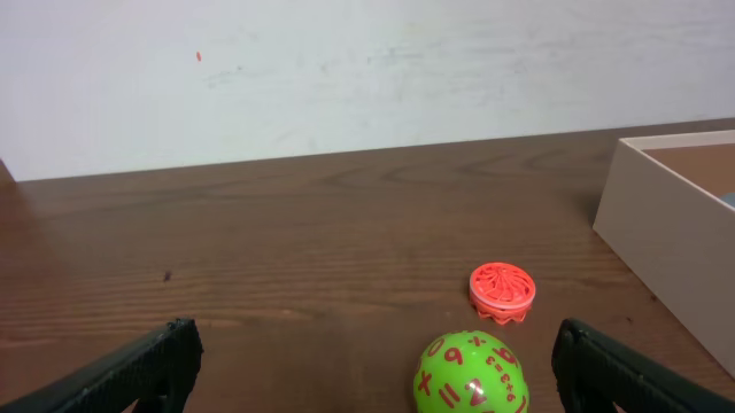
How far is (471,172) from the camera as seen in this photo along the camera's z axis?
52.2 centimetres

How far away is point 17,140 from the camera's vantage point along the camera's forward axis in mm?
569

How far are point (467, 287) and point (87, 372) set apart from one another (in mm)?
307

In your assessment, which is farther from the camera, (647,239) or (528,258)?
(528,258)

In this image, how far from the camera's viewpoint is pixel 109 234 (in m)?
0.457

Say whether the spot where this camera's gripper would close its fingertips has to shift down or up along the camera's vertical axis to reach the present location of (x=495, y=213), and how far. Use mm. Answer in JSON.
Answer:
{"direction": "up", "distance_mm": 26}

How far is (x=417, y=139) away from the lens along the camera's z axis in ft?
1.968

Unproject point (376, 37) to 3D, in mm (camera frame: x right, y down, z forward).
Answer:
(7, -236, 516)

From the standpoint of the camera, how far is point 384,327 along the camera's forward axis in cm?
30.6

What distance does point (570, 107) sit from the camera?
58.4 centimetres

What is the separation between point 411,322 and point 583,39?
488mm

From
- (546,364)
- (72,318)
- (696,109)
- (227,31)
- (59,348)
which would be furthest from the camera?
(696,109)

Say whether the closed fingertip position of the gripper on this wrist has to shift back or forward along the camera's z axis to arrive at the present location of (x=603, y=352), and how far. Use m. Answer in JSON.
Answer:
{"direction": "back", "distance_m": 0.017}

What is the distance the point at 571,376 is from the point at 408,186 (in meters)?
0.416

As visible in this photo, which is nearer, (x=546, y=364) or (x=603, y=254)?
(x=546, y=364)

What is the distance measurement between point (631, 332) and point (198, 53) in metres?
0.586

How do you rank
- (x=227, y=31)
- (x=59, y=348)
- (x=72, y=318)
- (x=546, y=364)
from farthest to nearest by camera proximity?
(x=227, y=31), (x=72, y=318), (x=59, y=348), (x=546, y=364)

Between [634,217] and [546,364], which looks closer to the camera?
[546,364]

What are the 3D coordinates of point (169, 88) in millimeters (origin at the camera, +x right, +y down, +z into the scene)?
(-293, -173, 538)

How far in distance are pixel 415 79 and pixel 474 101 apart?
10.0 centimetres

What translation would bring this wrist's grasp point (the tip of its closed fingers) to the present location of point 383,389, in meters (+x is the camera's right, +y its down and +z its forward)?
(0.010, 0.094, 0.165)

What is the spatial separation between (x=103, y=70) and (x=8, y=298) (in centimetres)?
32.2

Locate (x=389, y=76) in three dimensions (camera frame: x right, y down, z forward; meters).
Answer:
(0.028, -0.192, 0.545)

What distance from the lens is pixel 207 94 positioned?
545 millimetres

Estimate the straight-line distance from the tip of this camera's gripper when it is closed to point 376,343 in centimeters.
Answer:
21.1

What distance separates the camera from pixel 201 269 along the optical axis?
38.7cm

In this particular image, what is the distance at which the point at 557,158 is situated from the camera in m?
0.536
